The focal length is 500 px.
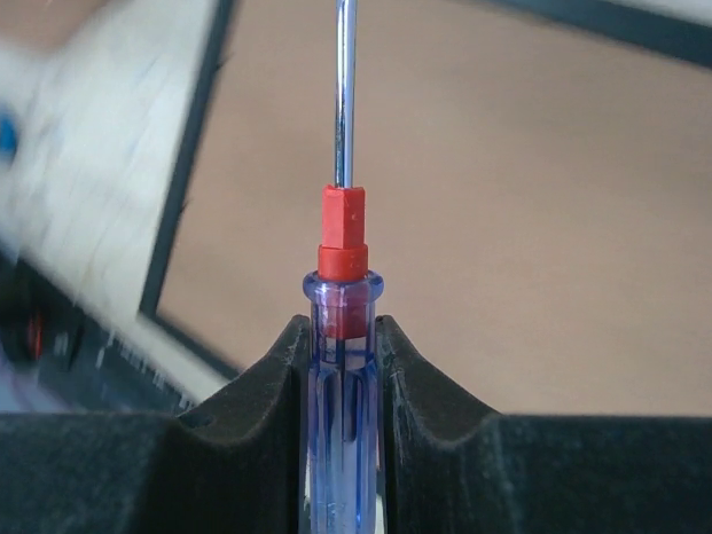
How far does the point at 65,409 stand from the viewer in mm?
561

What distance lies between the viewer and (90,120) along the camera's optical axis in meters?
0.48

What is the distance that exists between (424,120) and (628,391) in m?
0.20

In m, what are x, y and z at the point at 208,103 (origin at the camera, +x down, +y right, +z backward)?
(-0.135, -0.122, -0.409)

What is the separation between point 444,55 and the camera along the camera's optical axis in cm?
30.8

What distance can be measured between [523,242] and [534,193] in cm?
3.0

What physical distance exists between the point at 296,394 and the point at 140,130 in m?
0.43

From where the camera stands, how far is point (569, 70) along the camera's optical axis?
0.913 feet

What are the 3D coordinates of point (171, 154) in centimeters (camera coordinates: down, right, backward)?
(-9.9, -16.3, -43.6)

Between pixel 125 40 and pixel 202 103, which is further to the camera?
pixel 125 40

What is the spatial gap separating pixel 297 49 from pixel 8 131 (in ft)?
1.24

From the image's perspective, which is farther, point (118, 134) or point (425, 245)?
point (118, 134)

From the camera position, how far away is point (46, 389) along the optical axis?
574 millimetres

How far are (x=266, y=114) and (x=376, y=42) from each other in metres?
0.10

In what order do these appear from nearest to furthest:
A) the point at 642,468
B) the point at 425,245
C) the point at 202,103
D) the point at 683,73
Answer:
1. the point at 642,468
2. the point at 683,73
3. the point at 425,245
4. the point at 202,103

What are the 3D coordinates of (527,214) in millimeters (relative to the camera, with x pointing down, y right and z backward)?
(-31, 103, -301)

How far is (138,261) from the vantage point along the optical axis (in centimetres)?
47.6

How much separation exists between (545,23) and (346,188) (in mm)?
224

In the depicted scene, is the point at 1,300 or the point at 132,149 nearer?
the point at 132,149

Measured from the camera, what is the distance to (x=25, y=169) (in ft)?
1.77

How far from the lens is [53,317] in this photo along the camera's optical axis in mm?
545

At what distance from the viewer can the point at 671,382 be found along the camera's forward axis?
0.931 ft

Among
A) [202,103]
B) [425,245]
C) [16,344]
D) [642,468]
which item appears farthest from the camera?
[16,344]
